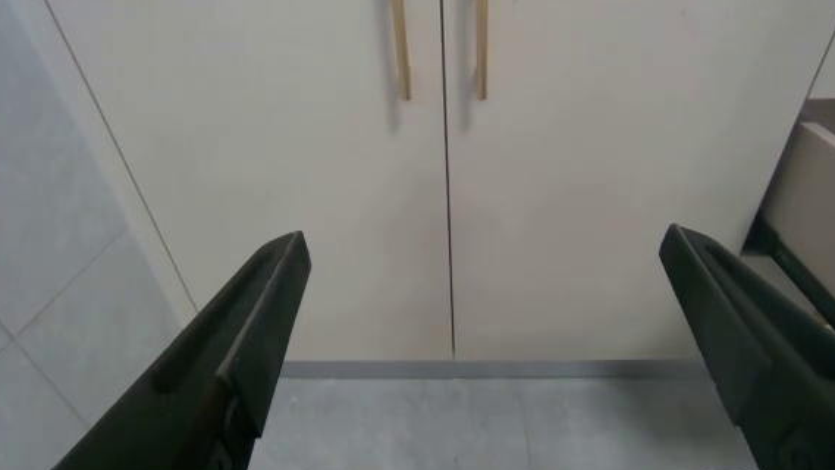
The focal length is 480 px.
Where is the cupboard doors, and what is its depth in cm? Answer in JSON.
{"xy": [570, 159], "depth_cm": 57.5}
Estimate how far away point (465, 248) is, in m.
0.661
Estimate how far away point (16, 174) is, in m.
0.489
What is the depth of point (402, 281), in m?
0.699
